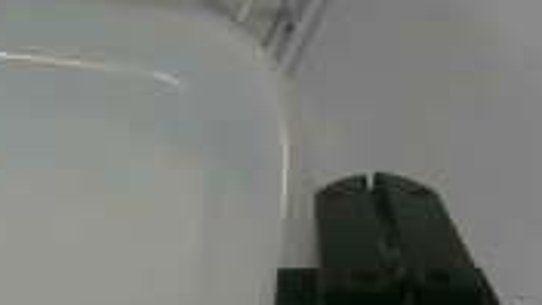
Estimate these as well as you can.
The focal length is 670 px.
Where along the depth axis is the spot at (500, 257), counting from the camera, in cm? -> Its depth is about 15.9 cm.
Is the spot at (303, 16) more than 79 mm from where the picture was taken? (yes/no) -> Yes
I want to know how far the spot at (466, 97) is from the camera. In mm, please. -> 169 mm from the camera.
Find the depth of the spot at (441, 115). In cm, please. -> It's 17.0 cm away.
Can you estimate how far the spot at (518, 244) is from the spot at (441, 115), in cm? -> approx 3.8 cm
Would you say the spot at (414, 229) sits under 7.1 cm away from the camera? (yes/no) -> No
